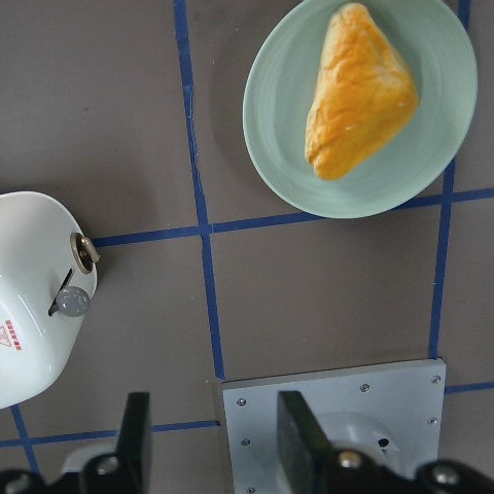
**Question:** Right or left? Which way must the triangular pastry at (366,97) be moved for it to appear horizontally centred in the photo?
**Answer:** left

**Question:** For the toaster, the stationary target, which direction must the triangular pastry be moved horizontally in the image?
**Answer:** left

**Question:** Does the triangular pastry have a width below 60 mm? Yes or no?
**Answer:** No

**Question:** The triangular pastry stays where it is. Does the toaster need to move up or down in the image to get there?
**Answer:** up

